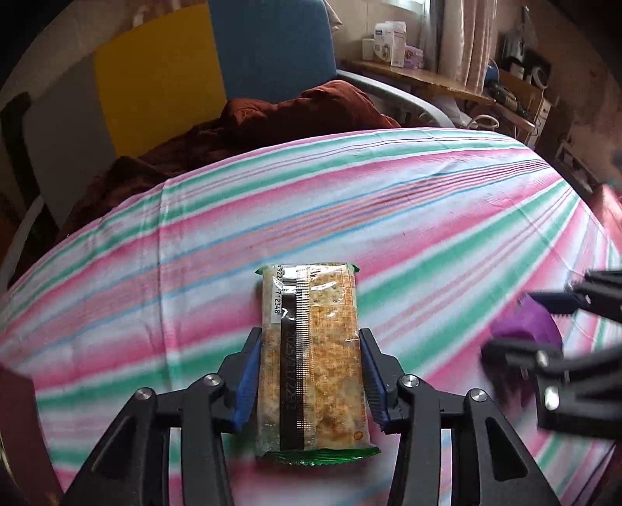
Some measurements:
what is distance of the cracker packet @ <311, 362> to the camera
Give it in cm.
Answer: about 9.7 centimeters
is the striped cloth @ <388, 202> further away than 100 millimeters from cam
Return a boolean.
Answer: true
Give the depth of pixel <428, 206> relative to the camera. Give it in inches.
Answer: about 7.3 inches
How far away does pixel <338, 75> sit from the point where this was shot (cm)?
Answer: about 59.3 centimeters
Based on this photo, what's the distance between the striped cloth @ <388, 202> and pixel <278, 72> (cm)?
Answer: about 66.3 centimeters
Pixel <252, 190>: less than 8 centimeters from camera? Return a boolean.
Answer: false
